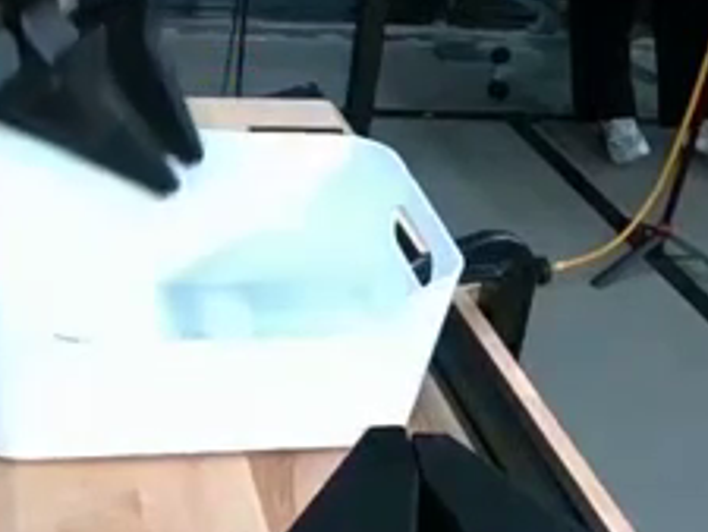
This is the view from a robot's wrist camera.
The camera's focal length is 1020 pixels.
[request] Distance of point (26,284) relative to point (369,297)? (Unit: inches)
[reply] 6.3 inches
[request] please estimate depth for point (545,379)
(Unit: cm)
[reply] 204.5 centimetres
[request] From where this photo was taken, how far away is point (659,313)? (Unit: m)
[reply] 2.333 metres
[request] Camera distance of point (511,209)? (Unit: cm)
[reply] 270.3 centimetres
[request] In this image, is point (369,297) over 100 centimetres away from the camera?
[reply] No
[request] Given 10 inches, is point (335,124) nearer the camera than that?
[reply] No
